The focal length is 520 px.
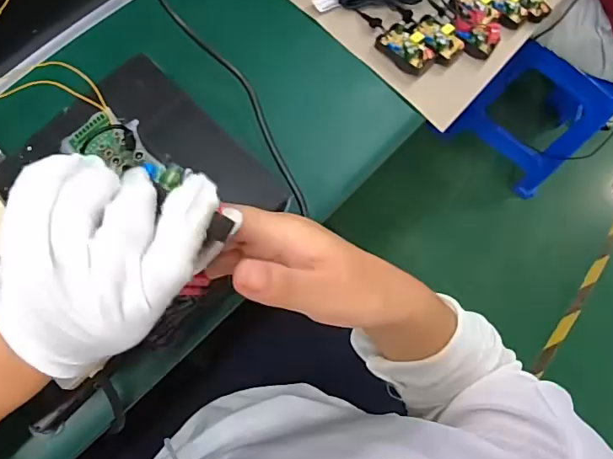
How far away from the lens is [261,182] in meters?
0.42

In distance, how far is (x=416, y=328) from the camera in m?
0.33

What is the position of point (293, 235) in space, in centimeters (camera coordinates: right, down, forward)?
(-0.7, 0.3, 26.6)

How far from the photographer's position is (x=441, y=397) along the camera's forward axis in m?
0.39

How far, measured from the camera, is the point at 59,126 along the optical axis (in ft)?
1.31

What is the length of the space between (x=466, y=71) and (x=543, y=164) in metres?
0.95

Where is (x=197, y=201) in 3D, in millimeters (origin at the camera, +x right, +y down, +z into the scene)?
(-43, -11, 203)

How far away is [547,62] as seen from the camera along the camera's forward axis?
3.483ft

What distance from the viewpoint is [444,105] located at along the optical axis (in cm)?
50.9

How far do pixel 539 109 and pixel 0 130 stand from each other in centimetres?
189.1

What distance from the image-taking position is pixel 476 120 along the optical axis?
1283mm

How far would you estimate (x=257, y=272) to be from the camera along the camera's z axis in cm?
22.4

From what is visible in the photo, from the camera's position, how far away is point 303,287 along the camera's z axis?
0.25 metres

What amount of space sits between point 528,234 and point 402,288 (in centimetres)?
121.2

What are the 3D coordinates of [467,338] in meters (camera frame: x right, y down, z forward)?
(0.120, 0.081, 0.368)
